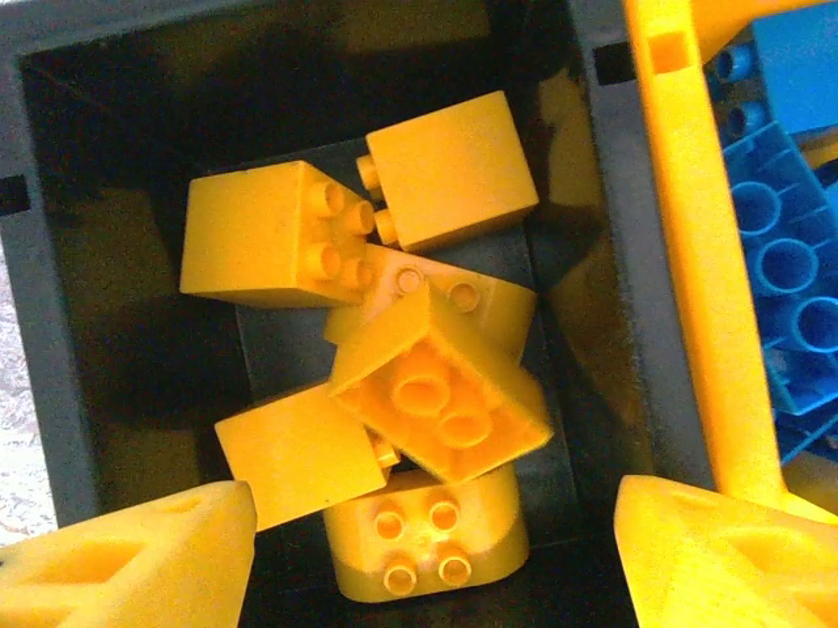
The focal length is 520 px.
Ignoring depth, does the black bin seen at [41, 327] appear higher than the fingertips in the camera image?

Yes.

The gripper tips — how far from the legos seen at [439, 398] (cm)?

It measures 3.4 centimeters.

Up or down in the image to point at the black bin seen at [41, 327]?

In the picture, up.

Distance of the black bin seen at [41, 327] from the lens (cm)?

Approximately 9.9 centimeters.

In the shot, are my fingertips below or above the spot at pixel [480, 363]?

In the shot, the fingertips are below the spot at pixel [480, 363].

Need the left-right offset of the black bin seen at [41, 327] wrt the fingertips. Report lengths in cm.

Roughly 7.7 centimeters to the left.

